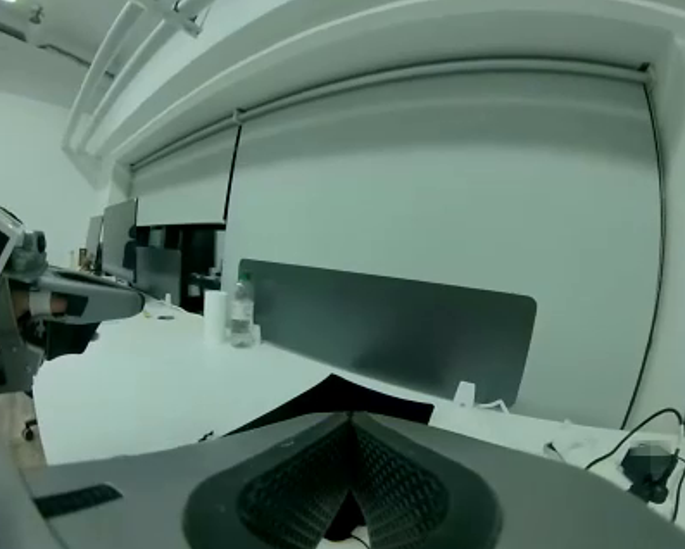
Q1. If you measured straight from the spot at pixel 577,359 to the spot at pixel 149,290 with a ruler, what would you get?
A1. 1.80 m

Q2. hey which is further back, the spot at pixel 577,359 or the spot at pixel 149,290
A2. the spot at pixel 149,290

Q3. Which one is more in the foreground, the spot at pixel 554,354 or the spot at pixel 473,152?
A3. the spot at pixel 554,354

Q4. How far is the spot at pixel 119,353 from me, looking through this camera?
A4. 0.56 m

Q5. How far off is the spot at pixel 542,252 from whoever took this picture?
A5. 0.62 m

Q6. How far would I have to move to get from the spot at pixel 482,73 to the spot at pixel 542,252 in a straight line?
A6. 0.62 m

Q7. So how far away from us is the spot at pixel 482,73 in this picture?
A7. 0.68 m

